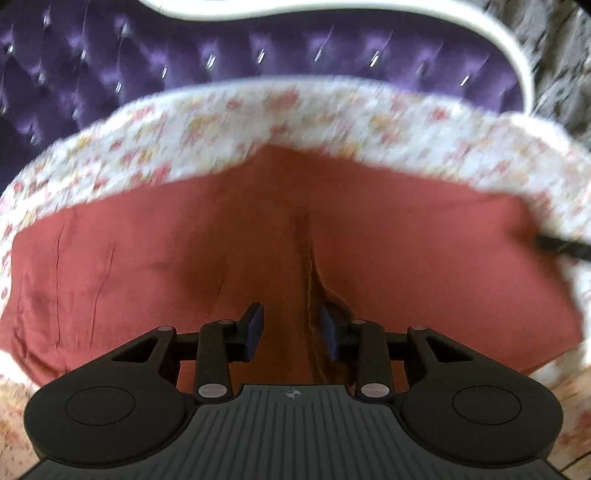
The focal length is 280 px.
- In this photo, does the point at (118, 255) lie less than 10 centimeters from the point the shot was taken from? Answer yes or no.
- no
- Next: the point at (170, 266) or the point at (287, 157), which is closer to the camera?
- the point at (170, 266)
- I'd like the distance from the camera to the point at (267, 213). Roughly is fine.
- approximately 21 centimeters
